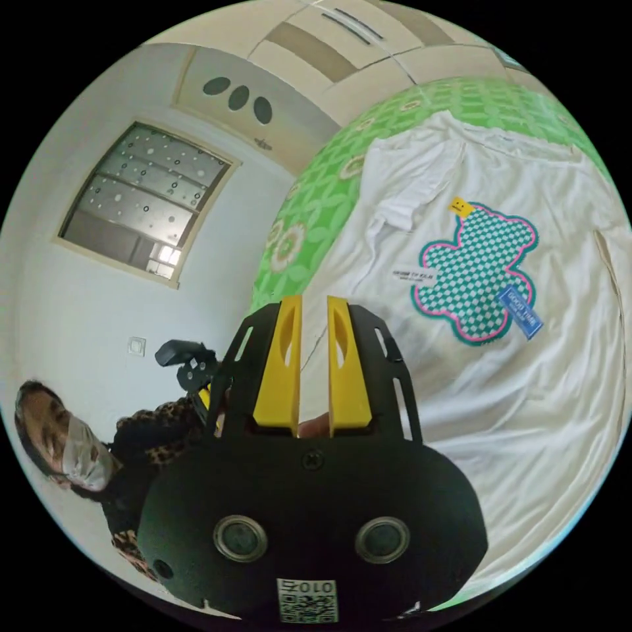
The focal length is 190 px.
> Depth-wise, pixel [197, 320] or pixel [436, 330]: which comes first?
pixel [436, 330]
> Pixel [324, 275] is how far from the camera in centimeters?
roughly 23.9cm
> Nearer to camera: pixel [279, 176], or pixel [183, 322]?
pixel [183, 322]
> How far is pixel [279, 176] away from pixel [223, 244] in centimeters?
roughly 83.4cm
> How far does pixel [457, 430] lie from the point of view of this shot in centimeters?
roughly 9.8cm
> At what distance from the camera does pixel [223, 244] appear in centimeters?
roughly 126.2cm
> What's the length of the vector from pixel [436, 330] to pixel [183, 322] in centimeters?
roughly 151.9cm
